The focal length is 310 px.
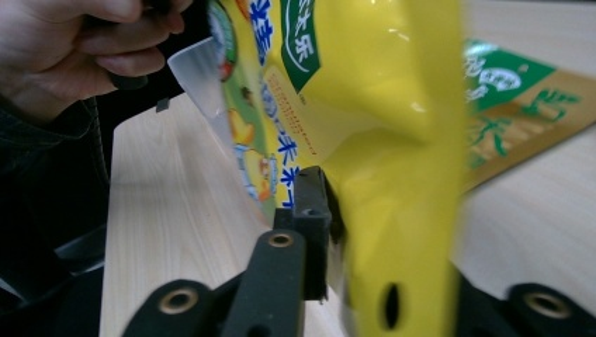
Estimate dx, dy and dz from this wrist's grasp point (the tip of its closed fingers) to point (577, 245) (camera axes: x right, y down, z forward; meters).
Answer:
(0.145, 0.036, 0.055)

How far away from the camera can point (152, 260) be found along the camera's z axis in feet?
0.83

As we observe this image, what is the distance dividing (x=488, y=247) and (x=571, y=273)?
37 millimetres

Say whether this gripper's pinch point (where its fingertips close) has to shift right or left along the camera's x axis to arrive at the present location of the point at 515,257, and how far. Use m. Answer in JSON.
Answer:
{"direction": "right", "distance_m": 0.114}

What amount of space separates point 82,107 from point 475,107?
334 millimetres

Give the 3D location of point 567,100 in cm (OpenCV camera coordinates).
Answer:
(21.5, -5.4, 24.2)

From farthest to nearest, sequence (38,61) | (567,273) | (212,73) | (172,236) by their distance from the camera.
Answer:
1. (212,73)
2. (172,236)
3. (38,61)
4. (567,273)

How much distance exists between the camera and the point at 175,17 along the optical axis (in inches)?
7.68

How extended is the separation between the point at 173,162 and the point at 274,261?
336 mm

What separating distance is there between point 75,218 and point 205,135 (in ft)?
3.27

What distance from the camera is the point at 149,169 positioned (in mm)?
371

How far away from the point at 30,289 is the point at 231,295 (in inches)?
20.28

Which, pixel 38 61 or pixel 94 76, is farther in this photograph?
pixel 94 76

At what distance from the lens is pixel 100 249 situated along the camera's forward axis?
3.964 ft

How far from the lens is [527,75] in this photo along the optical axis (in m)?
0.28

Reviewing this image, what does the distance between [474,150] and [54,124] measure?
33.4 centimetres

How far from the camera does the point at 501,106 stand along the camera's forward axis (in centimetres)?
25.8

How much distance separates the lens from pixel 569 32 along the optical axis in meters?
0.33

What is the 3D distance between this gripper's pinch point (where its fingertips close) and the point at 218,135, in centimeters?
29.5

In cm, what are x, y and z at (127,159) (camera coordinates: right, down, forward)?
(-23.0, -1.2, 41.0)

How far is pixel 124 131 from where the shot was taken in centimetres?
48.7

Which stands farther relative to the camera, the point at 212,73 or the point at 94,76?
the point at 212,73

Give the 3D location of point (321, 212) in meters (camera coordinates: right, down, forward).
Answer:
(0.006, 0.011, 0.078)

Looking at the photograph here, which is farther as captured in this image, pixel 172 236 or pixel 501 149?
pixel 172 236

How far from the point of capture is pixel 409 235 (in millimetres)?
60

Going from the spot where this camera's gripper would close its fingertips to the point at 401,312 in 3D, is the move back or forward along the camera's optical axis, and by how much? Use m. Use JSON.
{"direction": "back", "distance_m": 0.052}

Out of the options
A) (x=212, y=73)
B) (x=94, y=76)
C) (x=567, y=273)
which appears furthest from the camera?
(x=212, y=73)
